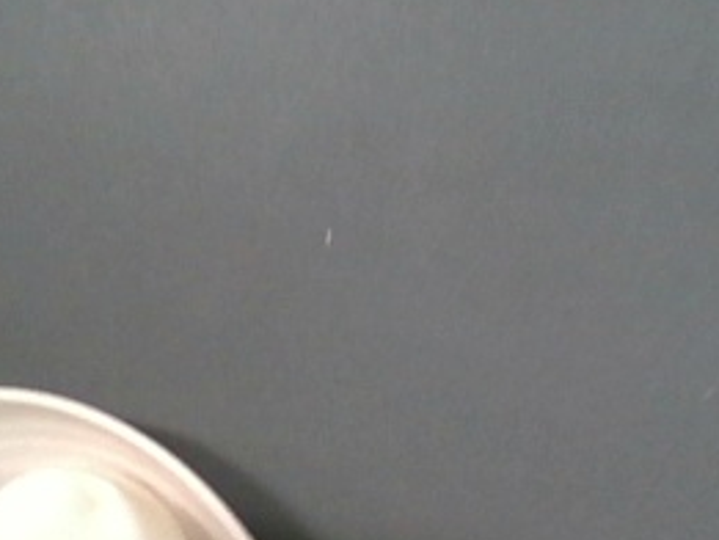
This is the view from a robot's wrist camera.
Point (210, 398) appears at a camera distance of 311 millimetres.
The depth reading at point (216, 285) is 311 millimetres.
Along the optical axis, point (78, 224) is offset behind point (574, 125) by 43 millimetres.
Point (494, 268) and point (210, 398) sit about 91 millimetres from each other.
